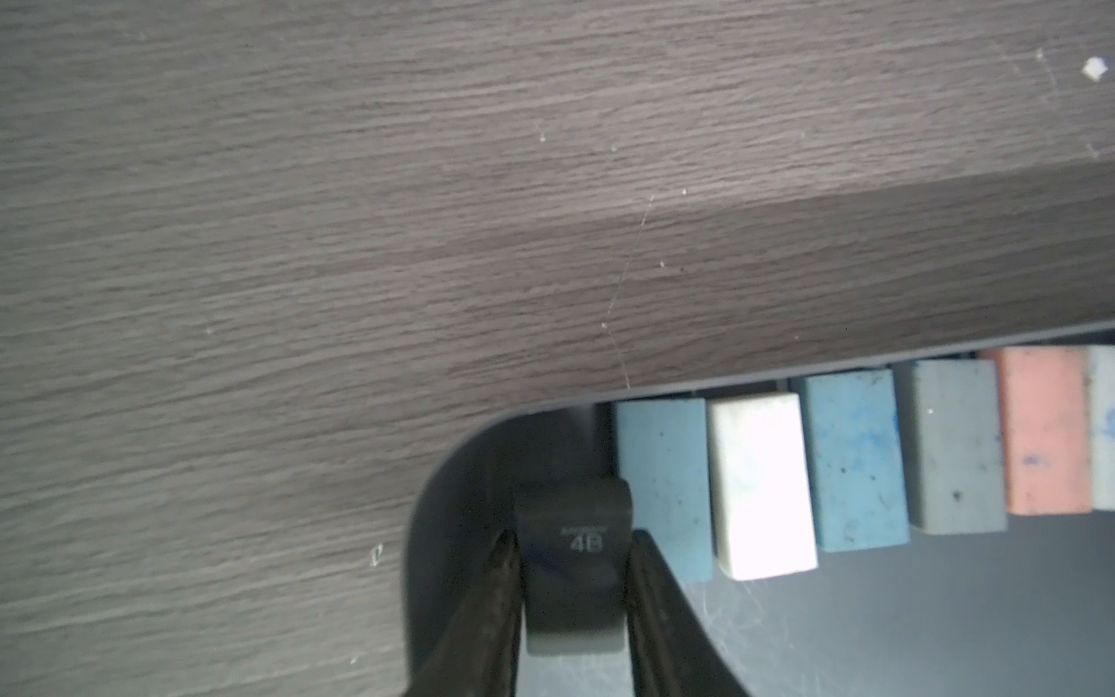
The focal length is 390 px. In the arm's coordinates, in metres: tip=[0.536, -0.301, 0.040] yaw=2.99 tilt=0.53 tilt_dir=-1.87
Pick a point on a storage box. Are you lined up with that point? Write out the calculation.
Storage box: pixel (906, 633)
Where the gripper would land: (567, 555)
Offset right in the image ≈ 0.103 m
Offset up in the image ≈ -0.033 m
Image right, in the arm's axes = (cos(yaw), sin(yaw)) = (cos(2.99), sin(2.99)) = (-0.989, 0.151)
Image up, in the arm's axes = (-sin(yaw), cos(yaw)) = (-0.151, -0.989)
Move = offset right × image right + offset up × image up = 0.103 × (-0.989, 0.151) + (-0.033) × (-0.151, -0.989) = (-0.097, 0.048) m
Goal = tip + move = (0.536, -0.301) + (-0.097, 0.048) = (0.439, -0.253) m
Distance to move = √((-0.097)² + 0.048²) = 0.108 m
Lined up (within 0.02 m)? 0.108 ≥ 0.02, so no
